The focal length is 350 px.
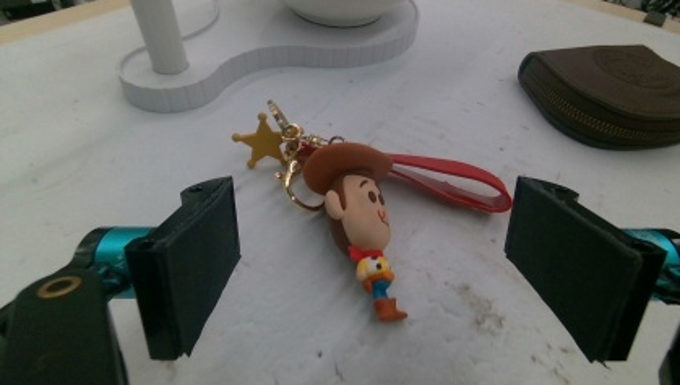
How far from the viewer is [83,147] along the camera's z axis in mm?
178

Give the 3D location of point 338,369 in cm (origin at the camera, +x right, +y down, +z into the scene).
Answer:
(-0.1, 6.1, 12.0)

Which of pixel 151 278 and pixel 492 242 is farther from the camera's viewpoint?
pixel 492 242

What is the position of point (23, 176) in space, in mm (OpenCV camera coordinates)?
(-147, -8, 163)

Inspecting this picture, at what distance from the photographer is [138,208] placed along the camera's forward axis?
6.17 inches

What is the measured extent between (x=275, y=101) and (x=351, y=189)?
0.345 feet

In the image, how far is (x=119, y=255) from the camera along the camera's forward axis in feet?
0.242

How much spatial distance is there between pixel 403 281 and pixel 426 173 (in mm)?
67

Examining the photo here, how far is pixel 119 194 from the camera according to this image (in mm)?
161

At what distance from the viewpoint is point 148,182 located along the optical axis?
167 millimetres

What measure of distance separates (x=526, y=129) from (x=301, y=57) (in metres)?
0.157

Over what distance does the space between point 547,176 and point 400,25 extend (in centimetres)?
16.5

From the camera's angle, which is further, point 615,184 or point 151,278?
point 615,184

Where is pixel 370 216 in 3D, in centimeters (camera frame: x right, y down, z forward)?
(1.2, 0.9, 13.7)

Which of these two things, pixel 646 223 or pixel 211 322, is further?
pixel 646 223

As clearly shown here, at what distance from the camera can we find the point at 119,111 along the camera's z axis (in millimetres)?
200

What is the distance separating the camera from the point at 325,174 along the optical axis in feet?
0.483

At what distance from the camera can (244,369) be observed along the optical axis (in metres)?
0.118

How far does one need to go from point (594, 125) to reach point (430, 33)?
0.160 meters

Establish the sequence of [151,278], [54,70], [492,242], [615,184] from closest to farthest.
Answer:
1. [151,278]
2. [492,242]
3. [615,184]
4. [54,70]

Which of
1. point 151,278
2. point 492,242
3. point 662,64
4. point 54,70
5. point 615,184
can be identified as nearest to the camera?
point 151,278

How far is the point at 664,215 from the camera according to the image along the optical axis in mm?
186

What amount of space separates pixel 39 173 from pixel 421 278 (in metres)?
0.182
